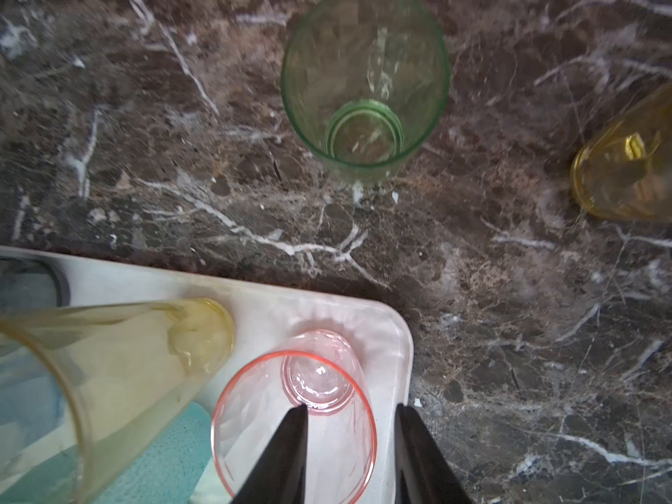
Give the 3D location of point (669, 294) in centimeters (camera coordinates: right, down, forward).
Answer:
(25.9, 3.1, 20.7)

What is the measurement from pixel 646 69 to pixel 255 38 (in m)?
0.309

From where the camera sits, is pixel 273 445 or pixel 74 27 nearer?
pixel 273 445

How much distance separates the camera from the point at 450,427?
22.2cm

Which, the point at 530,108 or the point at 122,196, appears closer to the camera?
the point at 530,108

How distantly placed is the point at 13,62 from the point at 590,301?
0.517 metres

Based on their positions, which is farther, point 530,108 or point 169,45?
point 169,45

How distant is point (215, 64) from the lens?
0.806ft

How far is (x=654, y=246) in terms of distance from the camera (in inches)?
8.22

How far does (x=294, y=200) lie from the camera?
0.237 metres

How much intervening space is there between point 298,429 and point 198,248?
196 millimetres

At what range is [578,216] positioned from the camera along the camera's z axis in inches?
8.46

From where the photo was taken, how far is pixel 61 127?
258 mm

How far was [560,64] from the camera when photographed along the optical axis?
0.218 meters

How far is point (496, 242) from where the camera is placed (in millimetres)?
221

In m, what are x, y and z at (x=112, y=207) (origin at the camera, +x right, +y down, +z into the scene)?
(-0.191, -0.035, 0.253)

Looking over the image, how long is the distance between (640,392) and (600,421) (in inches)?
1.46
